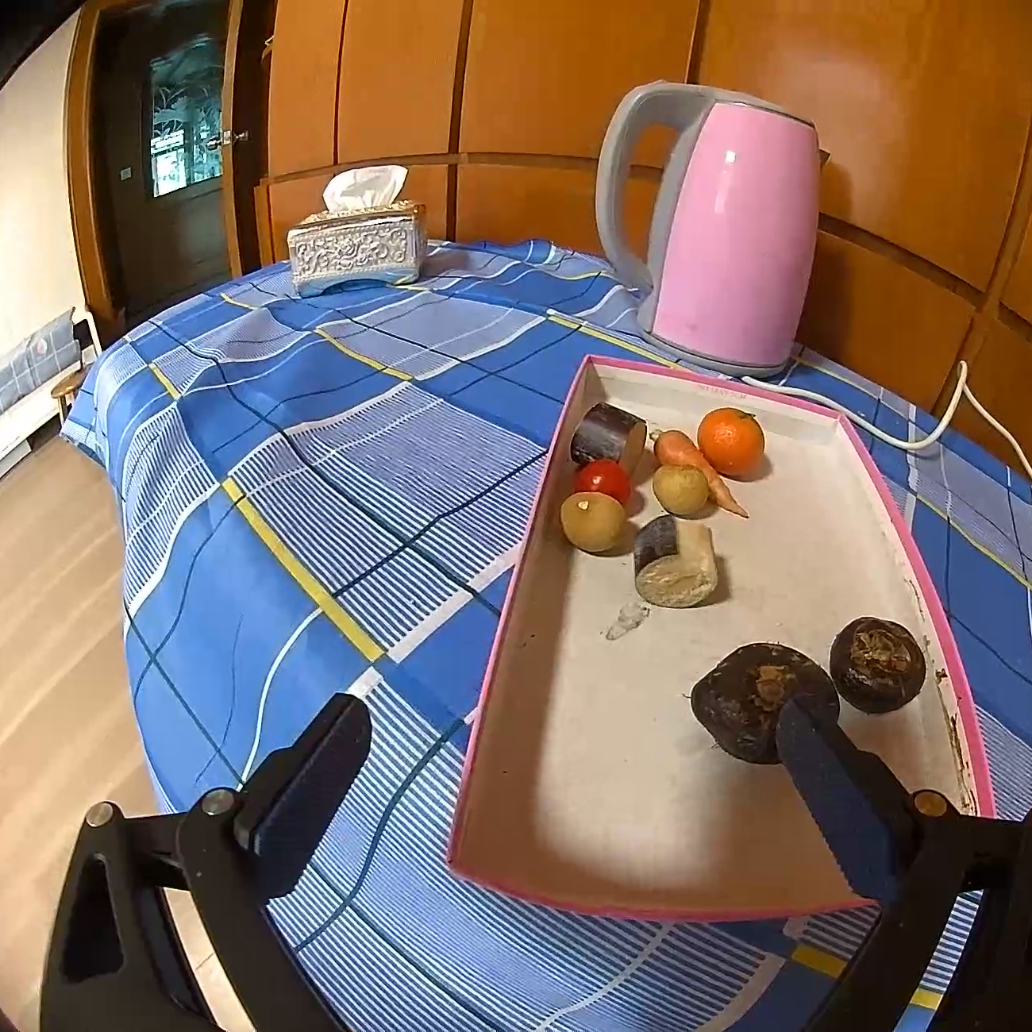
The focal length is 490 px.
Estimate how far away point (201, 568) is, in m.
0.203
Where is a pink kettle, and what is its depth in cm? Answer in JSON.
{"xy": [728, 231], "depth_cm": 29.5}
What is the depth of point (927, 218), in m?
0.309
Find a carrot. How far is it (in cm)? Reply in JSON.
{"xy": [675, 448], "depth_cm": 25.0}
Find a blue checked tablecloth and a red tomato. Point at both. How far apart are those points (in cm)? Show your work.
Blue checked tablecloth: pixel (323, 445), depth ≈ 26.1 cm
Red tomato: pixel (602, 481), depth ≈ 22.2 cm
Difference across the image ≈ 16.6 cm
Depth difference = 26.1 - 22.2 = 3.9 cm
Total distance = √(difference across the image² + depth difference²) = √(16.6² + 3.9²) = 17.1 cm
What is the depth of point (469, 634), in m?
0.183
